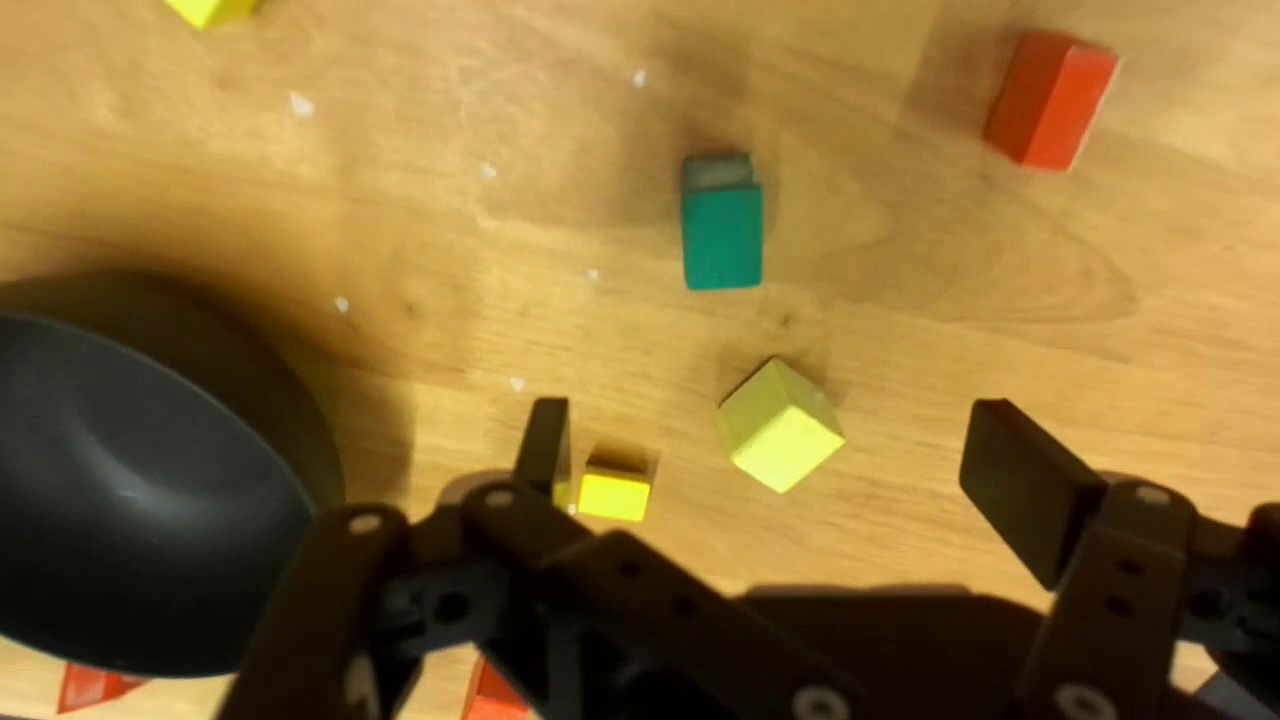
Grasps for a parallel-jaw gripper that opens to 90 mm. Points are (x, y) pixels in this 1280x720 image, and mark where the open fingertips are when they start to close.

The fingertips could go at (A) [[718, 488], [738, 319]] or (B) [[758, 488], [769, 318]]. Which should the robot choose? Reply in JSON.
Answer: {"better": "B", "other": "slips"}

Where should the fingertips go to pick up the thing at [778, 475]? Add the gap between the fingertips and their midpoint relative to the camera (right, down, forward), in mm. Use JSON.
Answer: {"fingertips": [[695, 429], [856, 391]], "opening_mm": 65, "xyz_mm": [52, 19, 292]}

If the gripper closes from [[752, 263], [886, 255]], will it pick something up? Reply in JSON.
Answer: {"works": false, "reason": "finger_hits_object"}

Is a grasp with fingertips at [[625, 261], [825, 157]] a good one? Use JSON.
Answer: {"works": true}

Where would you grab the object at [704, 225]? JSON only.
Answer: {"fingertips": [[651, 212], [788, 206]]}

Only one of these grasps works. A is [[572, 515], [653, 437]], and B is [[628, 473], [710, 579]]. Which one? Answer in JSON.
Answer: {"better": "A", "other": "finger_hits_object"}

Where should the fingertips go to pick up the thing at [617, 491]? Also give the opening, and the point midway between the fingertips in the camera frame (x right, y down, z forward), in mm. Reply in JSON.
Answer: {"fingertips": [[608, 513], [622, 445]], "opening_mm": 40, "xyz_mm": [-12, 51, 321]}

